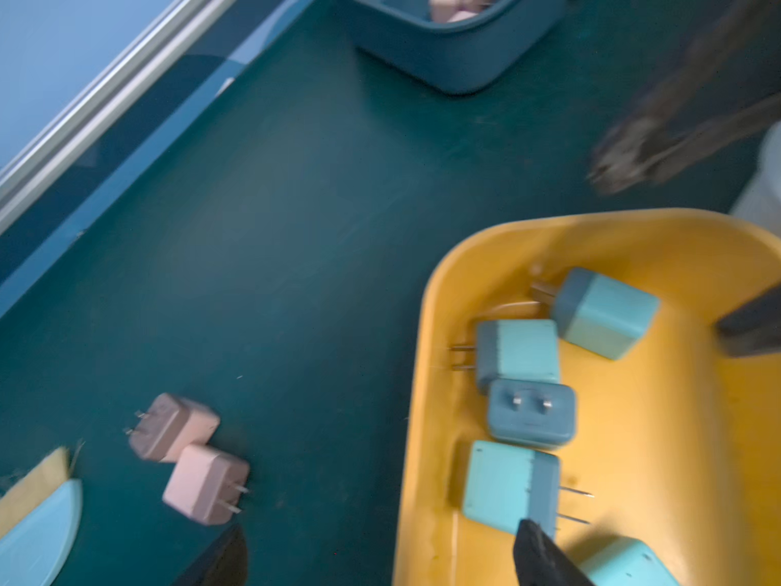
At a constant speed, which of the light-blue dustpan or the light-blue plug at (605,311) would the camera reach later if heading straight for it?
the light-blue dustpan
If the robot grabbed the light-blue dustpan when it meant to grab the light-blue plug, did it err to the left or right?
left
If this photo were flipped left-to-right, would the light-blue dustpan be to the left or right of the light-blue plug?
right
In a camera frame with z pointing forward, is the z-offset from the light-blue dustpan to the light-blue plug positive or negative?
negative
